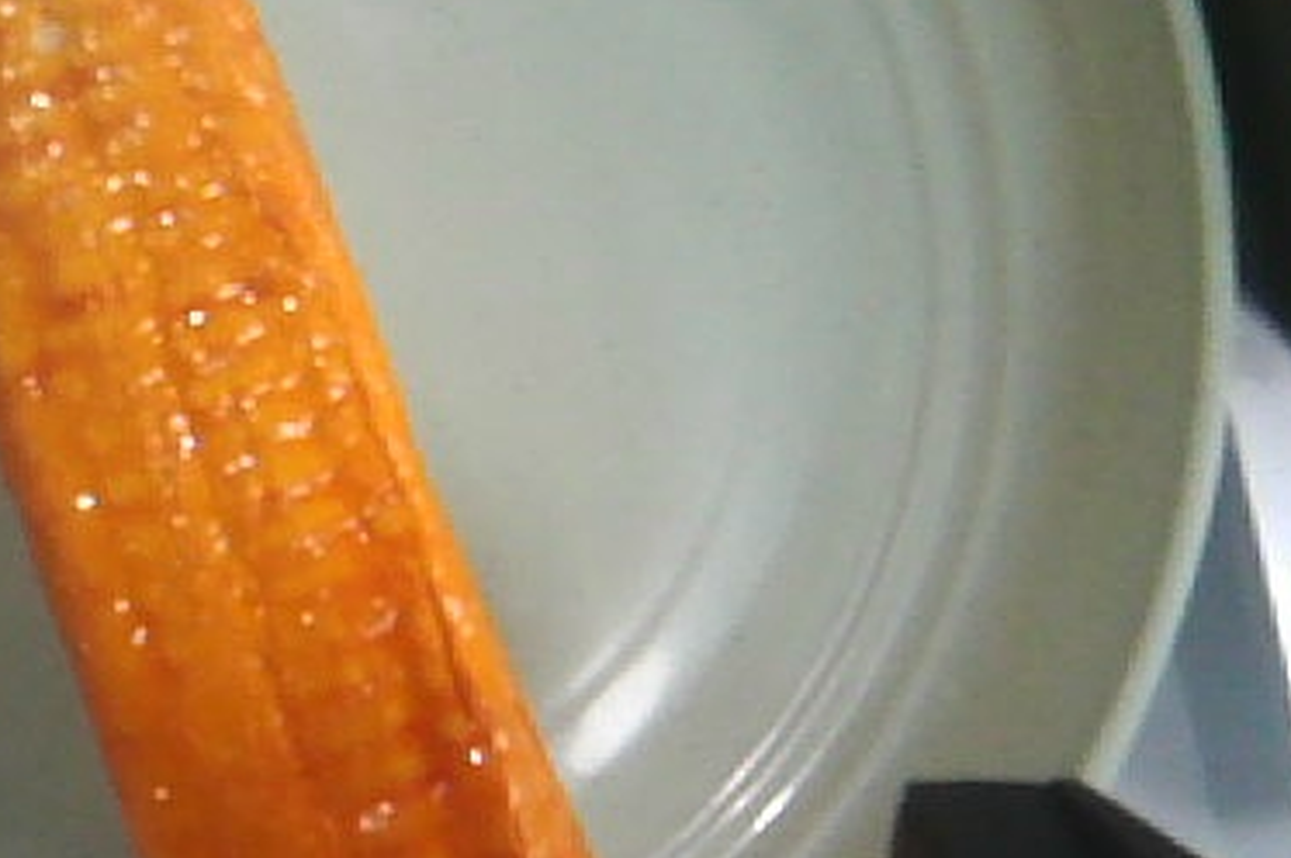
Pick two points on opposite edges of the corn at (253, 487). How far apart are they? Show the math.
Actual size ≈ 3.3 cm
Endpoints: (39, 560), (410, 435)
Apparent size = √((410 - 39)² + (560 - 435)²) = 391 px
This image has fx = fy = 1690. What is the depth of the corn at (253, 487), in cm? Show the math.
Depth = focal length × actual size / apparent size = 1690 × 3.3 / 391 = 14.3 cm
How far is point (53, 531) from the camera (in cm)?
14.2
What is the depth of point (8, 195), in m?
0.142
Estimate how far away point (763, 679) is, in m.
0.182
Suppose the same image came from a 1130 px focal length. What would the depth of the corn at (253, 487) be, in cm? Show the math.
Depth = focal length × actual size / apparent size = 1130 × 3.3 / 391 = 9.5 cm
